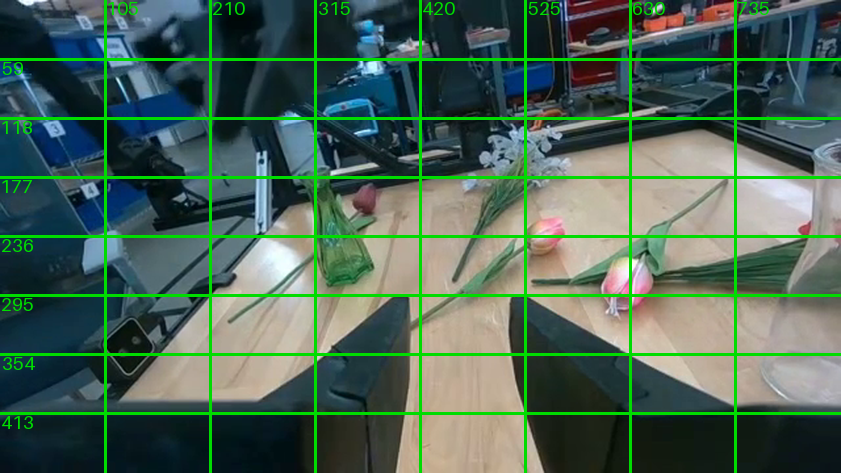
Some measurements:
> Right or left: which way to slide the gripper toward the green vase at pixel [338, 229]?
left
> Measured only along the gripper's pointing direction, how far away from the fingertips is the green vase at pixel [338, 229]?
about 35.2 cm
